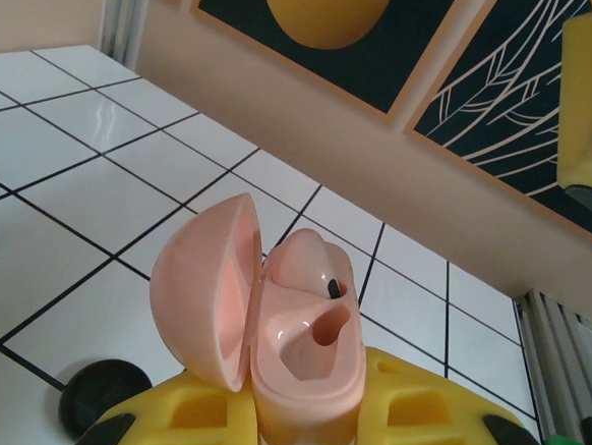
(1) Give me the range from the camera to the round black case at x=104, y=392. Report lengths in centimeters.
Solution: Its depth is about 22.1cm.
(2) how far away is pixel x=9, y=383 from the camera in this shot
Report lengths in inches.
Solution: 8.7in.
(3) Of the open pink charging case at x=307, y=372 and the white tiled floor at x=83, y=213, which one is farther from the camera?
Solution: Looks like the white tiled floor.
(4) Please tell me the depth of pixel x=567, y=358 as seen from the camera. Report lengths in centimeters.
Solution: Looks like 48.5cm.
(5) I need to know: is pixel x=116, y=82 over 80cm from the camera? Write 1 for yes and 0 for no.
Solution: 0
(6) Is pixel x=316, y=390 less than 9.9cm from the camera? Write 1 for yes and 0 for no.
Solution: 1
